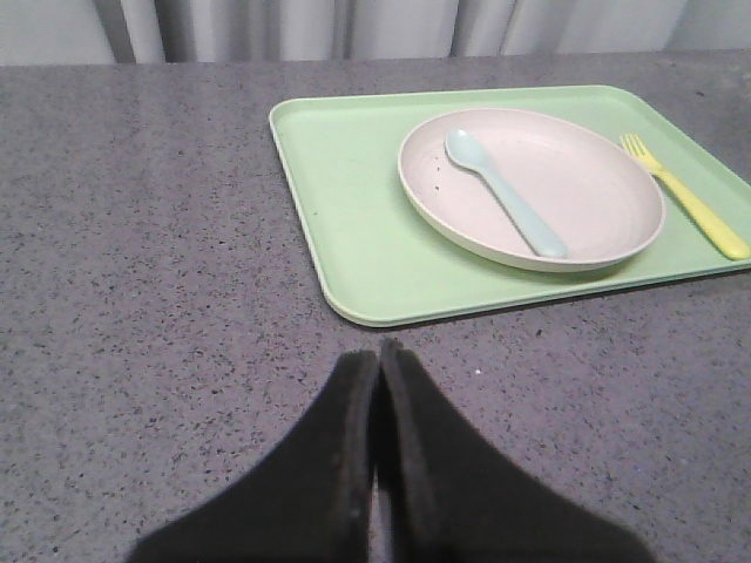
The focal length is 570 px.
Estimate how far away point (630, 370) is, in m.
0.342
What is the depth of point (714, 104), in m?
0.630
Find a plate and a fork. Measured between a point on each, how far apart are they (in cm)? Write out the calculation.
Plate: at (603, 204), depth ~ 45.0 cm
Fork: at (718, 231), depth ~ 43.7 cm
Gap in the image plane ~ 8.3 cm
Depth gap = 45.0 - 43.7 = 1.3 cm
Total distance = sqrt(gap in the image plane**2 + depth gap**2) = sqrt(8.3**2 + 1.3**2) = 8.4 cm
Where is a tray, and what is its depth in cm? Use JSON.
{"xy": [390, 272], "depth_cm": 37.9}
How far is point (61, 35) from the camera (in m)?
0.531
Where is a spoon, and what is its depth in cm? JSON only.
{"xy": [465, 151], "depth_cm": 47.7}
